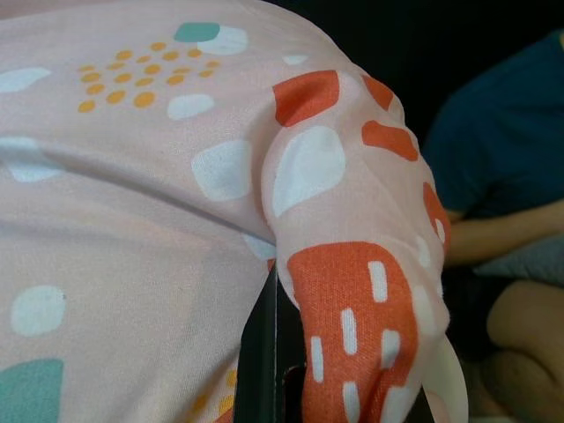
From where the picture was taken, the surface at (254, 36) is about 0.144 metres away.
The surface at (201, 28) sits 0.147 metres from the camera.
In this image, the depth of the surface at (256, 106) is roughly 0.109 metres.
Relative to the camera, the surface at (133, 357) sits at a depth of 0.089 metres.
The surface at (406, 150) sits 0.108 metres from the camera.
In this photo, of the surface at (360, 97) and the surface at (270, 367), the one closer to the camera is the surface at (270, 367).
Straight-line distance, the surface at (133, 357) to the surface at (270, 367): 0.045 metres.
